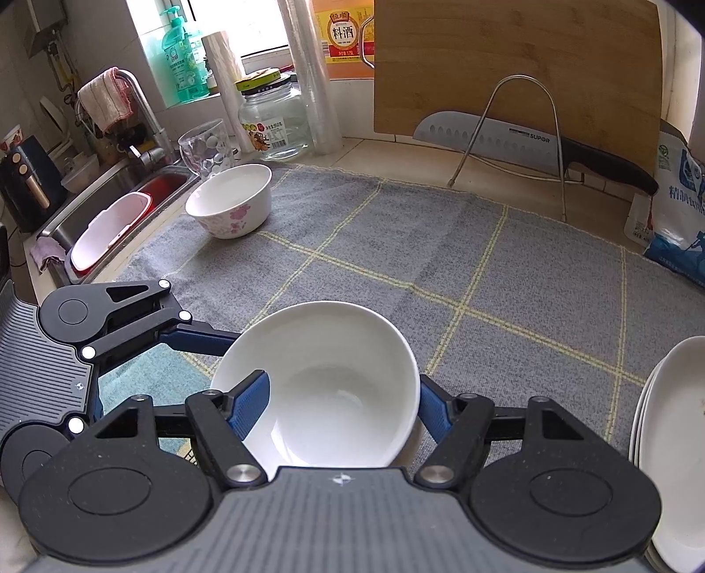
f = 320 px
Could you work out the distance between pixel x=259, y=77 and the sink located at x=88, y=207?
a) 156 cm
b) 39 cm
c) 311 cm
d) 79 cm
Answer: d) 79 cm
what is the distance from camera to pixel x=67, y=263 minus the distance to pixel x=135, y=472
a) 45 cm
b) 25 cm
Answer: a) 45 cm
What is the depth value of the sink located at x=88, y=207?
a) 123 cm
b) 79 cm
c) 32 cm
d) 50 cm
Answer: b) 79 cm
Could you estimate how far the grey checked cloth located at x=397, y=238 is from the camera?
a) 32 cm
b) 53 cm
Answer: a) 32 cm
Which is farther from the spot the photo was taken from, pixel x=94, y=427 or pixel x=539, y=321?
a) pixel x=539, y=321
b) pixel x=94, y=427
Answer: a) pixel x=539, y=321
